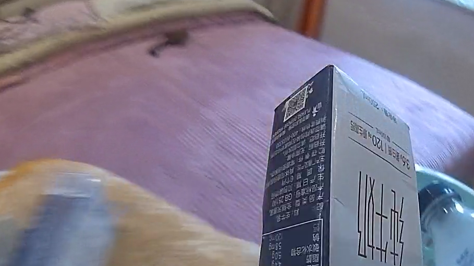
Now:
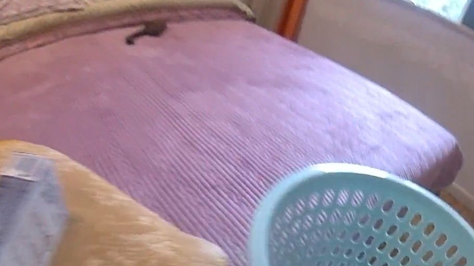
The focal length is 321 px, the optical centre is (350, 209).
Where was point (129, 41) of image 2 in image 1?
[152, 53]
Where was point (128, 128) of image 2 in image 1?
[161, 138]
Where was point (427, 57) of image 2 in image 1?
[451, 46]
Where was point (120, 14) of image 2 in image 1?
[141, 28]
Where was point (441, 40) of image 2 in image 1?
[463, 28]
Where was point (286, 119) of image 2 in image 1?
hidden
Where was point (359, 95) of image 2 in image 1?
[386, 89]
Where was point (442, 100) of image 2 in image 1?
[470, 88]
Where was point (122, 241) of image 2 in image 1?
[170, 247]
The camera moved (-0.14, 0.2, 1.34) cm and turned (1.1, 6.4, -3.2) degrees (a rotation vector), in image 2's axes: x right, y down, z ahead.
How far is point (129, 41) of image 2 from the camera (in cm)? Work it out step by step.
Same point in image 1: (152, 53)
Lens distortion: too large to triangulate
Depth by eye: about 82.8 cm
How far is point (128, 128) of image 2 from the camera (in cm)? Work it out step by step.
Same point in image 1: (161, 138)
Lens distortion: too large to triangulate
Depth by eye: about 51.3 cm
